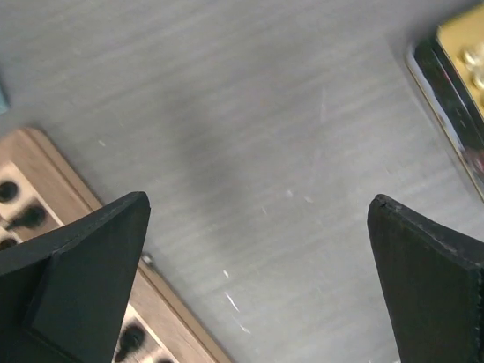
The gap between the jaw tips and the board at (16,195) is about 238 millimetres.
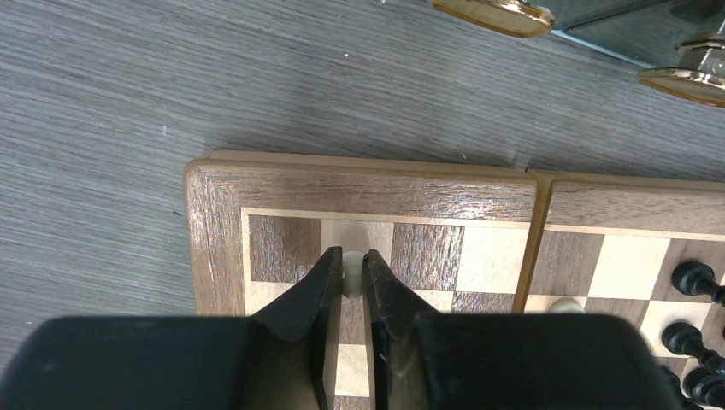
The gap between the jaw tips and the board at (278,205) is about 35 millimetres.
